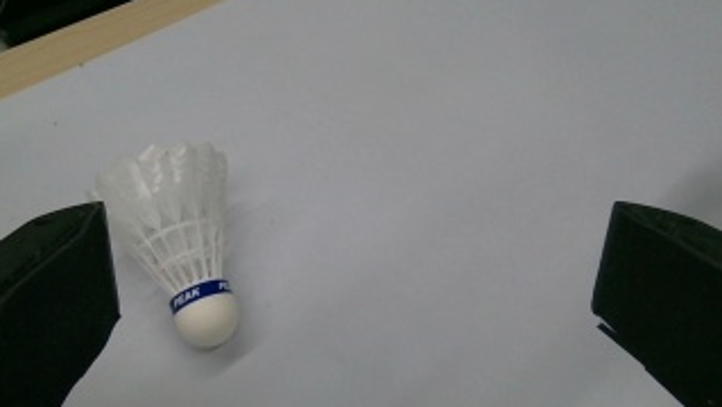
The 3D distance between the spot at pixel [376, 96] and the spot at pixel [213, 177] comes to 5.2 in.
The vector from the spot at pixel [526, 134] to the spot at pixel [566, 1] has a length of 5.9 in.
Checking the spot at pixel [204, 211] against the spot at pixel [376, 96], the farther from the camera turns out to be the spot at pixel [376, 96].
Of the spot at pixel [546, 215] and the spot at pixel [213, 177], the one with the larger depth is the spot at pixel [546, 215].
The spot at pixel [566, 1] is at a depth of 14.6 in.
